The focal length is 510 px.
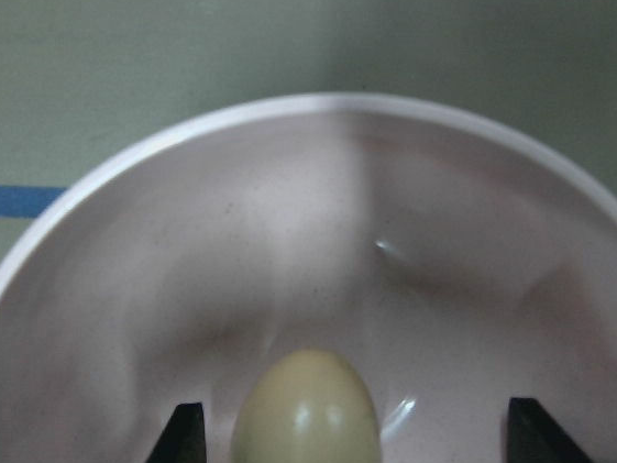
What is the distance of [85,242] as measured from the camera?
11.6cm

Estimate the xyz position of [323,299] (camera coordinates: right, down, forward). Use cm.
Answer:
(0.5, 2.2, 16.1)

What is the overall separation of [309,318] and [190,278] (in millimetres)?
39

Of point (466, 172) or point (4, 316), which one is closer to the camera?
point (4, 316)

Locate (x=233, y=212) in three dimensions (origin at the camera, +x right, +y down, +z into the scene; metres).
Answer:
(-0.021, -0.005, 0.142)

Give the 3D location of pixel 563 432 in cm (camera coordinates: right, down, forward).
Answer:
(6.2, 4.9, 12.3)

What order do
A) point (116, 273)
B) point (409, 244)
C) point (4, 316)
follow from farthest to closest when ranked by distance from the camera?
point (409, 244), point (116, 273), point (4, 316)

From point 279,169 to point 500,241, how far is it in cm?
6.4

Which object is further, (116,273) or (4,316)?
(116,273)

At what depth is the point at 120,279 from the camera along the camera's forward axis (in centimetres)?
13.2

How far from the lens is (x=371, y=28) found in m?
0.152

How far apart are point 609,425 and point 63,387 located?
0.135 meters

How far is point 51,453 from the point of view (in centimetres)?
12.3

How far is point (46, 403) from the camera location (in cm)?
12.2

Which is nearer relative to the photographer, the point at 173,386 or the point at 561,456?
the point at 561,456

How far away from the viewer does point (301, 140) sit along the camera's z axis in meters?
0.125

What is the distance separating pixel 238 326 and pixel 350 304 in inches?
1.42

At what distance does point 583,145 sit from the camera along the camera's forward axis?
158mm

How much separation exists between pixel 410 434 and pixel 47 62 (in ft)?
0.530

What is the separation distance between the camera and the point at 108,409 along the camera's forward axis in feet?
0.457

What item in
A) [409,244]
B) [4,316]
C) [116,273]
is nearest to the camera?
[4,316]

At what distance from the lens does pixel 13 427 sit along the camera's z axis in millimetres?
114

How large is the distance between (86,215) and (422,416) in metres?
0.118
